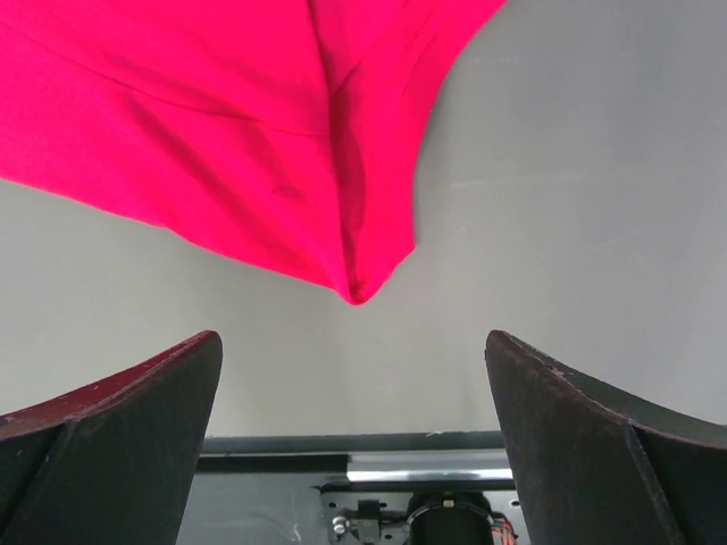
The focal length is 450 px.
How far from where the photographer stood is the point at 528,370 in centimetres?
11.3

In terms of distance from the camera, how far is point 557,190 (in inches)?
9.12

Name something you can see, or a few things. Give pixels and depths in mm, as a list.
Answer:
- bare worktop (568, 170): 227 mm
- red t-shirt (227, 114): 214 mm

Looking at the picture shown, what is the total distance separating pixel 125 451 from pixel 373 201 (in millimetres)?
172

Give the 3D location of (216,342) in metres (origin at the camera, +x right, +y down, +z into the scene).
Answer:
(-0.047, 0.021, 0.143)

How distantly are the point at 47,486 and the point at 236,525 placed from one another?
377 mm

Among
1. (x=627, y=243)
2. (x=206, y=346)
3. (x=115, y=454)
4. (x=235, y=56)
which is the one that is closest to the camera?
(x=115, y=454)

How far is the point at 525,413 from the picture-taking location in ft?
0.375

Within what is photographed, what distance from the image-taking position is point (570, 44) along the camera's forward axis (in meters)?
0.199

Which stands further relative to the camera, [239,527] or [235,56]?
[239,527]

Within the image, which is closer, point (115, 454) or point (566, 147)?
point (115, 454)

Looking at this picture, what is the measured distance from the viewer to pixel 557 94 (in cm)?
21.0

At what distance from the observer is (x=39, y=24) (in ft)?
0.671

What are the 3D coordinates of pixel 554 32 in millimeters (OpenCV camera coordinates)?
(86, -109, 197)

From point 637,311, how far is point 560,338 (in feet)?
0.152

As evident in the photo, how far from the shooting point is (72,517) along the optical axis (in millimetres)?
71

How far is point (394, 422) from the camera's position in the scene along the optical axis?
1.050 ft

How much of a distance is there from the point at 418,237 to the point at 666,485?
19.5 cm
